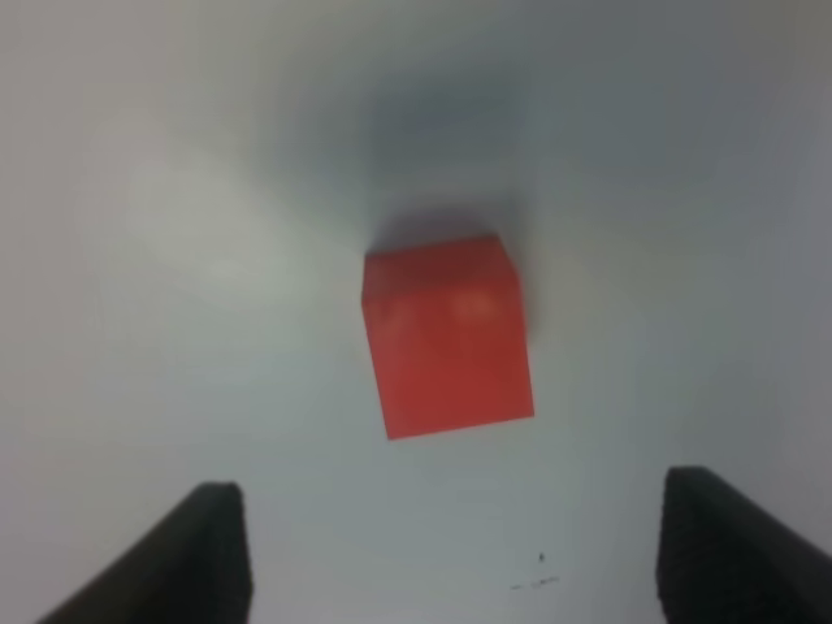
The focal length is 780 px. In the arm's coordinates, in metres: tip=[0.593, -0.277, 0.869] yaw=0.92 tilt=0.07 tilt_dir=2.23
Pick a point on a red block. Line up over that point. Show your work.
Red block: pixel (443, 304)
Where the gripper would land: (424, 339)
Offset right in the image ≈ 0.005 m
Offset up in the image ≈ 0.009 m
Image right, in the arm's axes = (cos(yaw), sin(yaw)) = (cos(0.92), sin(0.92)) = (0.606, 0.796)
Image up, in the arm's axes = (-sin(yaw), cos(yaw)) = (-0.796, 0.606)
Move = offset right × image right + offset up × image up = 0.005 × (0.606, 0.796) + 0.009 × (-0.796, 0.606) = (-0.004, 0.009) m
Target = tip + move = (0.593, -0.277) + (-0.004, 0.009) = (0.589, -0.268) m
Distance to move = √((-0.004)² + 0.009²) = 0.010 m
Lined up before the move (within 0.02 m)? 0.010 < 0.02, so yes
